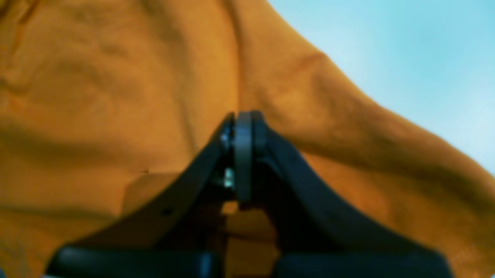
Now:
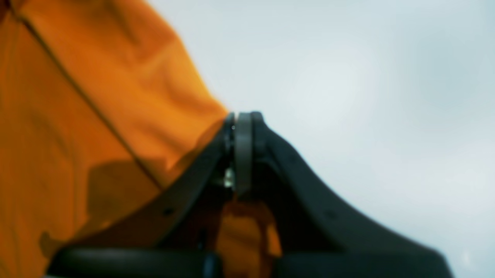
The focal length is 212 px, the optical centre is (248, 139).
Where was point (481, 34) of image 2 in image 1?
out of view
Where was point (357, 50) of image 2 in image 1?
out of view
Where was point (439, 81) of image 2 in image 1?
out of view
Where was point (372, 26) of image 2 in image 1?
out of view
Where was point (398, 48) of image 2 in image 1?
out of view
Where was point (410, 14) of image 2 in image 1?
out of view
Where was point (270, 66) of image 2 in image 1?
out of view
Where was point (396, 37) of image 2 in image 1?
out of view
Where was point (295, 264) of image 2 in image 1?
on the gripper
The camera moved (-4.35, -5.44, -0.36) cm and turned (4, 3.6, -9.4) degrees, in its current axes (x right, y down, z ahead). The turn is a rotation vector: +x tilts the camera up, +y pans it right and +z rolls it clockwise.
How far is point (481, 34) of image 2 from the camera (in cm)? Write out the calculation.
In image 1: out of view, so can't triangulate
Estimated depth ≈ 12.8 cm
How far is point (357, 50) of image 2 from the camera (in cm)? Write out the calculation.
In image 1: out of view, so can't triangulate
Estimated depth ≈ 13.8 cm
